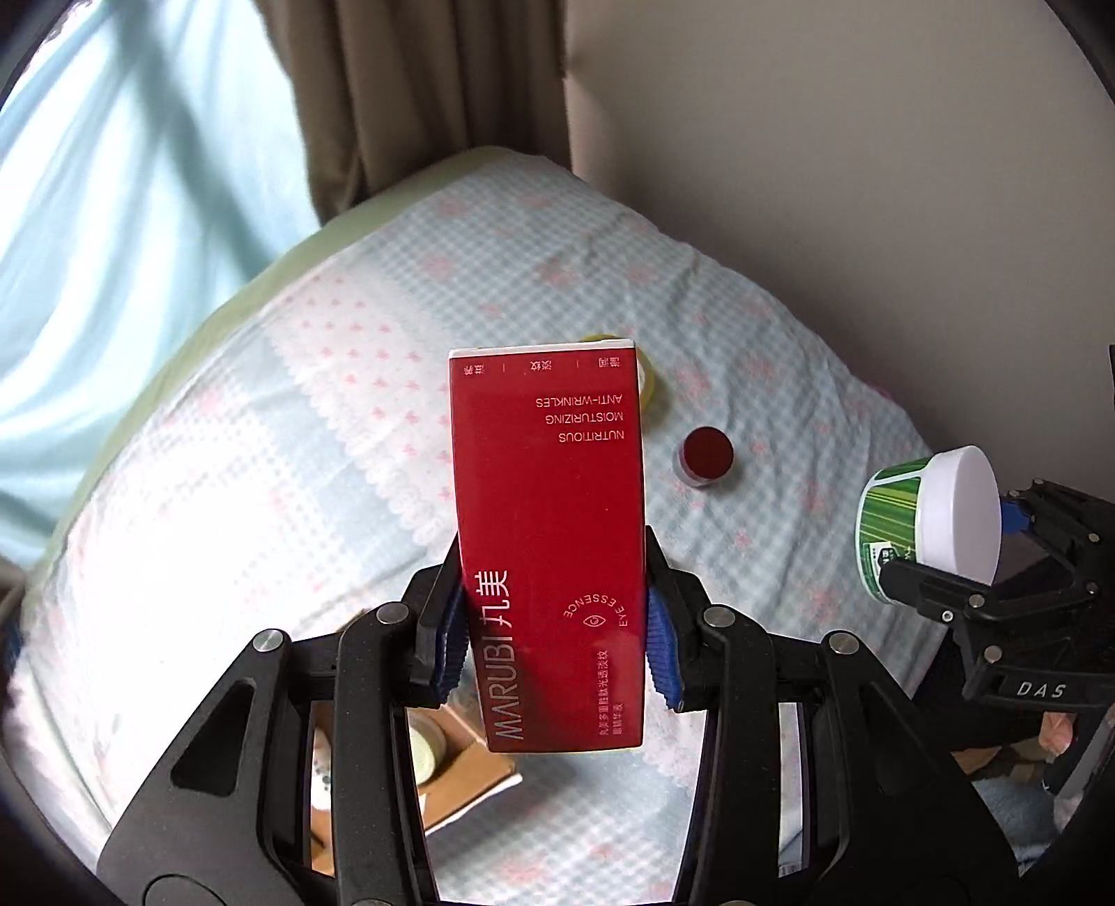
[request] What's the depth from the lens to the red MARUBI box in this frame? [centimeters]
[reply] Around 9.0cm.
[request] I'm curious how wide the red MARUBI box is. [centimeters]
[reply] I'd estimate 4.1cm.
